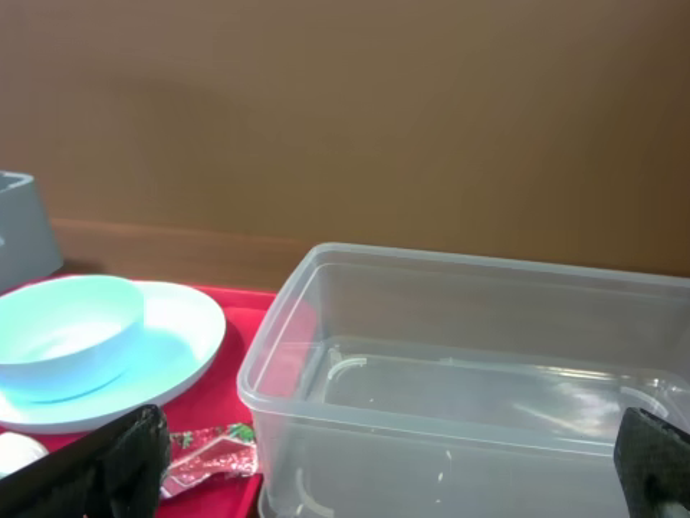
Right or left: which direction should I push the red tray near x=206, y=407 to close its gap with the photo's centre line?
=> right
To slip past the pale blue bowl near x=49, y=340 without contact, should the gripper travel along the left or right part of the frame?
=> right
